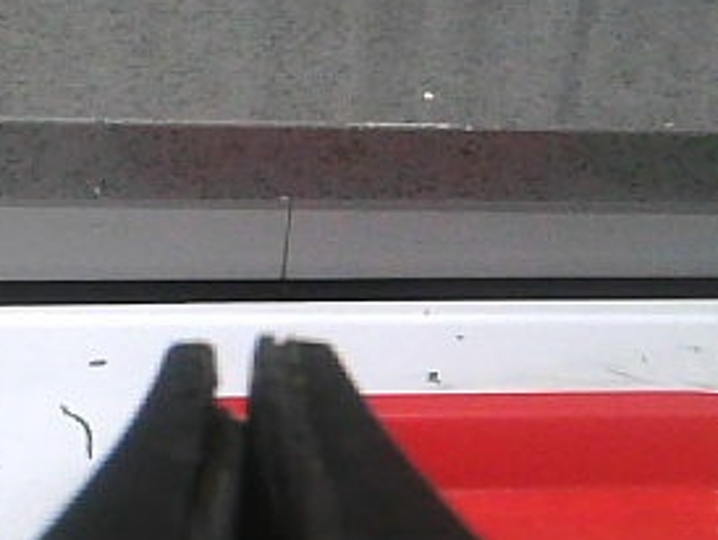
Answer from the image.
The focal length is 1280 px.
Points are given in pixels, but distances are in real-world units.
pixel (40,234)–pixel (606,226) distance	270 millimetres.
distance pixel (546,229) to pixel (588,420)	136 millimetres.
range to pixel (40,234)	579 millimetres.
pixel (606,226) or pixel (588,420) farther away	Pixel (606,226).
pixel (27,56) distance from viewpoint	600 millimetres.
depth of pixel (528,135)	591 millimetres.
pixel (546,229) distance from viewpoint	629 millimetres.
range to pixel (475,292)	644 millimetres.
